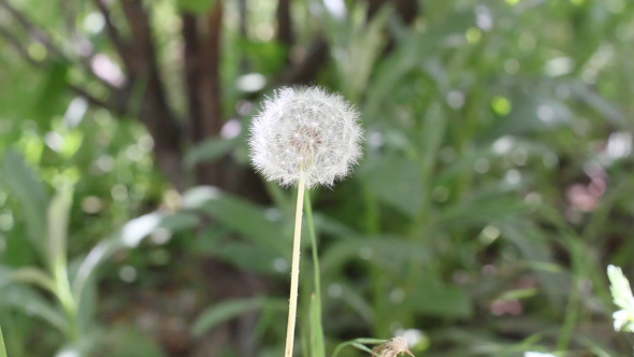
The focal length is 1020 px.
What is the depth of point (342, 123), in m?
0.42
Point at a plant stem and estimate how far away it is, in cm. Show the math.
Pixel: (314, 245)
Endpoints: (306, 190), (319, 298)
Span in the image = √((319 − 306)² + (298 − 190)²) = 109 px
Physical span ≈ 4.5 cm
Distance = focal length × physical span / span in the image = 1020 × 4.5 / 109 = 42.1 cm
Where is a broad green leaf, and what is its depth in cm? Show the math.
Pixel: (232, 312)
Endpoints: (191, 327), (283, 300)
Span in the image = √((283 − 191)² + (327 − 300)²) = 96 px
Physical span ≈ 6.2 cm
Distance = focal length × physical span / span in the image = 1020 × 6.2 / 96 = 65.9 cm
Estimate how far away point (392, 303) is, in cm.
70.2
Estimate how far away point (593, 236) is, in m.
0.85
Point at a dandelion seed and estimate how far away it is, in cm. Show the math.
Pixel: (305, 137)
Endpoints: (249, 140), (362, 134)
Span in the image = √((362 − 249)² + (140 − 134)²) = 113 px
Physical span ≈ 4.6 cm
Distance = focal length × physical span / span in the image = 1020 × 4.6 / 113 = 41.5 cm
